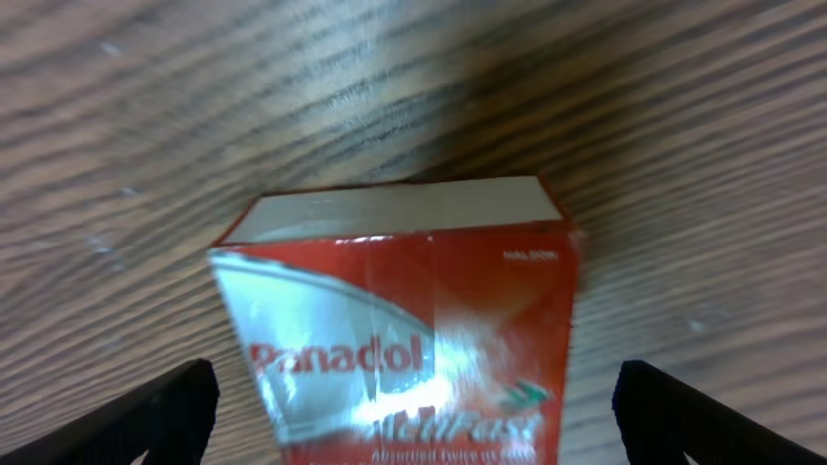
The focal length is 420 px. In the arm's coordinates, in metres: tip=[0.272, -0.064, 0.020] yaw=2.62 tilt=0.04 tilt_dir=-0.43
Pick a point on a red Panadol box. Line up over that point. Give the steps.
Red Panadol box: at (397, 286)
Going straight down, the gripper lands at: (408, 384)
Offset right in the image ≈ -0.002 m
Offset up in the image ≈ 0.026 m
Image right, in the arm's axes = (cos(yaw), sin(yaw)) = (cos(2.62), sin(2.62)) = (-0.867, 0.498)
Image up, in the arm's axes = (-sin(yaw), cos(yaw)) = (-0.498, -0.867)
Move = offset right × image right + offset up × image up = -0.002 × (-0.867, 0.498) + 0.026 × (-0.498, -0.867) = (-0.011, -0.024) m
Goal = tip + move = (0.272, -0.064) + (-0.011, -0.024) = (0.261, -0.088) m
Distance to move = √((-0.011)² + (-0.024)²) = 0.026 m
Lined up before the move (within 0.02 m)? 0.026 ≥ 0.02, so no
